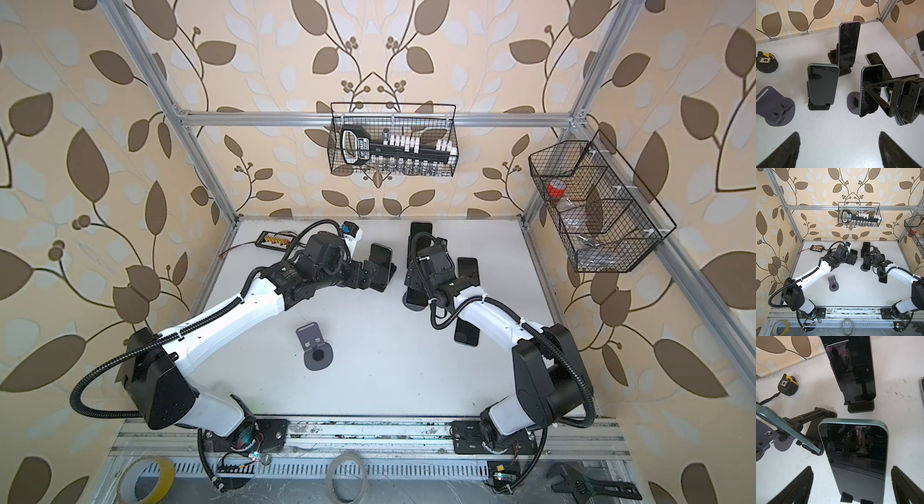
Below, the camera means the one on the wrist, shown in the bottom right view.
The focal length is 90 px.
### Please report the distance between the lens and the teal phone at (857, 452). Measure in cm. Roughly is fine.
10

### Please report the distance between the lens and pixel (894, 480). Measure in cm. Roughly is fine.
8

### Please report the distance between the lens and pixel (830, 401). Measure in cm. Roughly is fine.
29

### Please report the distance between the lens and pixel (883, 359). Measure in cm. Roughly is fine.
26

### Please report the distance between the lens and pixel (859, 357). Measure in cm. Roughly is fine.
15

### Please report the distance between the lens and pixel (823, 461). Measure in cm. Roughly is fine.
25

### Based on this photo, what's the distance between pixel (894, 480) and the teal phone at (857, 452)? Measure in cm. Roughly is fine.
4

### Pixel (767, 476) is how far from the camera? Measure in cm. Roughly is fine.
31

